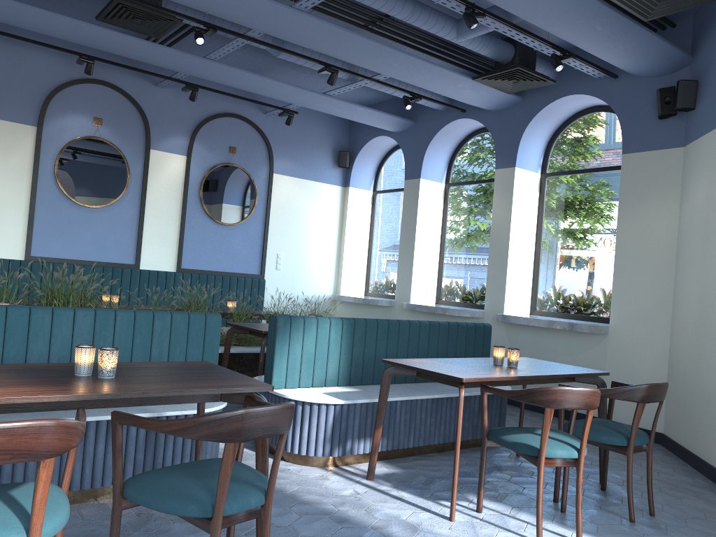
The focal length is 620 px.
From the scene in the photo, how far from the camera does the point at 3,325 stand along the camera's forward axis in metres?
3.21

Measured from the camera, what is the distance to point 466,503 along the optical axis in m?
3.59

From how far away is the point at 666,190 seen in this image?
569 cm

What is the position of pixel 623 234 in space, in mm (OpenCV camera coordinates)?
(2563, -328, 5989)

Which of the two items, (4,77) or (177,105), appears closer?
(4,77)

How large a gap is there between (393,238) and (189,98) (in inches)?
142

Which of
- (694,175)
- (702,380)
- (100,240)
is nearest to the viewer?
(702,380)

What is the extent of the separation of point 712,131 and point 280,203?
568 centimetres

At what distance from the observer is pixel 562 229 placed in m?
7.11

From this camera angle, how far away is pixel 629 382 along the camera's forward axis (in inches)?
229

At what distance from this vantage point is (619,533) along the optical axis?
10.9 ft

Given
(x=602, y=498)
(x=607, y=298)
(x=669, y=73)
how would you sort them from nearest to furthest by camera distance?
1. (x=602, y=498)
2. (x=669, y=73)
3. (x=607, y=298)

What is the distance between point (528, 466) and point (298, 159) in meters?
6.02

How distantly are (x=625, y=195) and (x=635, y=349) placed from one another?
148 centimetres

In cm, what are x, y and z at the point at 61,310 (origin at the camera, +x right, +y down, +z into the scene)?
(-162, 23, 338)

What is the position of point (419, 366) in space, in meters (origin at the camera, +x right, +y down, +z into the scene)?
(0.37, 0.58, 3.70)

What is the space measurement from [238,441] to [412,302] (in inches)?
254

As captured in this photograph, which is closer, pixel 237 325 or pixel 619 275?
pixel 237 325

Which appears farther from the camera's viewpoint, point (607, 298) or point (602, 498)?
point (607, 298)

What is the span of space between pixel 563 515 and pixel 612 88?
440cm

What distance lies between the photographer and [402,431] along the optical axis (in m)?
4.36

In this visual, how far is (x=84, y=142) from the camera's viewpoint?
7.39 meters

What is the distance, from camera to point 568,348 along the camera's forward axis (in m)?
6.37
